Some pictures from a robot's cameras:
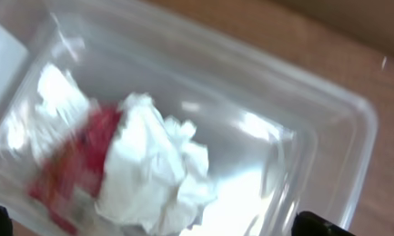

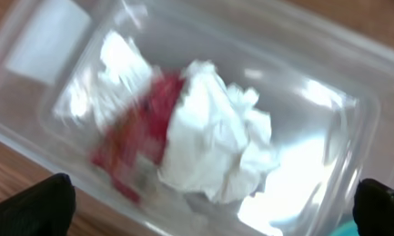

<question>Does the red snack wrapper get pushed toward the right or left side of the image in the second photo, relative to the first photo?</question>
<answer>Right</answer>
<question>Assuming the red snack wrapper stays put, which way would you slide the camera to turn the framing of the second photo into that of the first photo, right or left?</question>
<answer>Right</answer>
